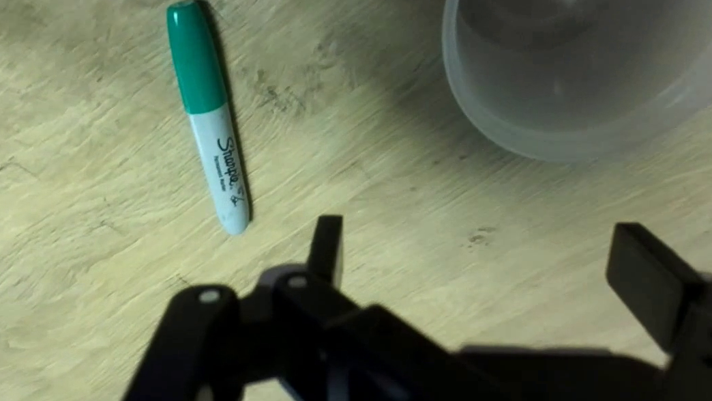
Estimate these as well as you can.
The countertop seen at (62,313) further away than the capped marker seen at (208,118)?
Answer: yes
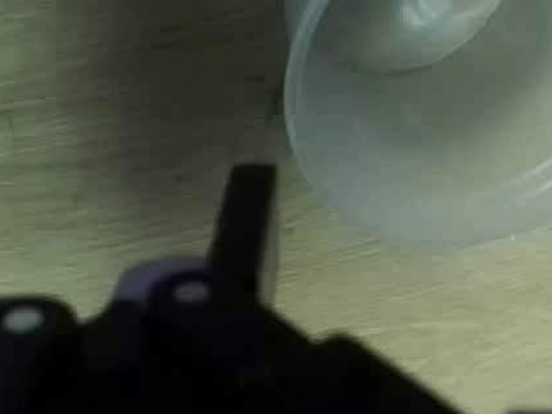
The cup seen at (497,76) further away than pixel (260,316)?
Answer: yes
